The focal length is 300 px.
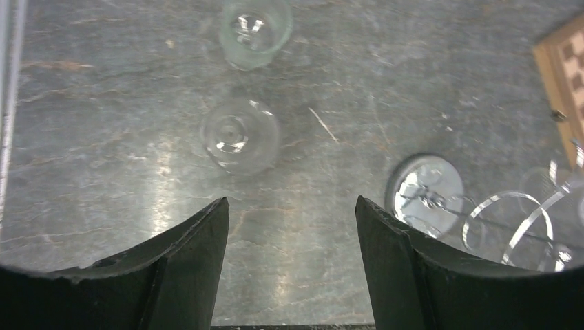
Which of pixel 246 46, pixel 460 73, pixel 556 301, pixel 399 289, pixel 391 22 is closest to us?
pixel 556 301

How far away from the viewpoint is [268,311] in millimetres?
448

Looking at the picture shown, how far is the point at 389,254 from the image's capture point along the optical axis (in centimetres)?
9.9

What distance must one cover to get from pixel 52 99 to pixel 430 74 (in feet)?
1.728

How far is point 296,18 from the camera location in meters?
0.414

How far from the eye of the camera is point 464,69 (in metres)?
0.506

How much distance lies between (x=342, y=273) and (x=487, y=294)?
1.494ft

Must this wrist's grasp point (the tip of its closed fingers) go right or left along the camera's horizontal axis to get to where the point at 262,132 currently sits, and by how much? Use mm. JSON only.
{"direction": "left", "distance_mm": 47}

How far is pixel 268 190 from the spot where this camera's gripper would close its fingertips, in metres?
0.282

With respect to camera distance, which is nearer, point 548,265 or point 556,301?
point 556,301

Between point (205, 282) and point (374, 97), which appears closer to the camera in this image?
point (205, 282)

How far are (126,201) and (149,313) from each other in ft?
1.178

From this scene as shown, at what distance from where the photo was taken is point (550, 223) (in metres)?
0.601

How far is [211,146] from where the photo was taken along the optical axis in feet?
1.309

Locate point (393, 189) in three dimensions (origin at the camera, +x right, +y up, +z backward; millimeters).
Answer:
(155, -37, -477)

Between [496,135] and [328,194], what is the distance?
345 millimetres

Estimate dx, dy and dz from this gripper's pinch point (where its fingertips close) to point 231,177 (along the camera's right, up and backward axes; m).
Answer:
(-0.088, 0.004, -0.261)

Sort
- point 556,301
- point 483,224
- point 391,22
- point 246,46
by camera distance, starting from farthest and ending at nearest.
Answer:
point 483,224
point 391,22
point 246,46
point 556,301

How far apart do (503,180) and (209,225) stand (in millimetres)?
613

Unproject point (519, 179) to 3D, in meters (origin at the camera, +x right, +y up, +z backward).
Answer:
(0.430, -0.025, -0.570)

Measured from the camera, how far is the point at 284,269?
17.62 inches

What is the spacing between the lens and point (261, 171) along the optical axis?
1.385 feet

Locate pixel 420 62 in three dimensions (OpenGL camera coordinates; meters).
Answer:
(0.199, 0.167, -0.479)

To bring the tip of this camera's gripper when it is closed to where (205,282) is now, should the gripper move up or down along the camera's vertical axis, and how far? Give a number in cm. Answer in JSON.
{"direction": "down", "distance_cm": 2.5}

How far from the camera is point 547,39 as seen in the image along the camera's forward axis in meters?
0.538

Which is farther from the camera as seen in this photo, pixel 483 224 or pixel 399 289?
pixel 483 224

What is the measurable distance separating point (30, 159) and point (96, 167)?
2.65 inches
